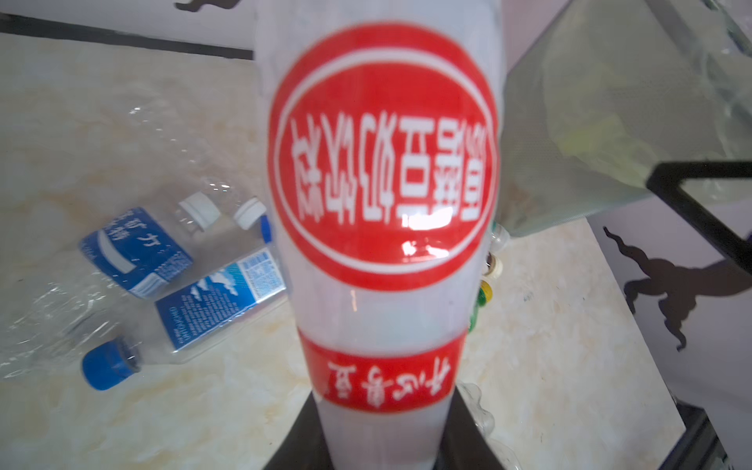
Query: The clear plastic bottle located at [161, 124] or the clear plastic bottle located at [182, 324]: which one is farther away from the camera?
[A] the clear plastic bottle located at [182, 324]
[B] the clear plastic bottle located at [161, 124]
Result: B
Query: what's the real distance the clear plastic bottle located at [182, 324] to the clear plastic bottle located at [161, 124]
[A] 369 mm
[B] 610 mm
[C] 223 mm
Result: C
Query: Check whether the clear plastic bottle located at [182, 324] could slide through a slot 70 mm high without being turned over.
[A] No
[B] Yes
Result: B
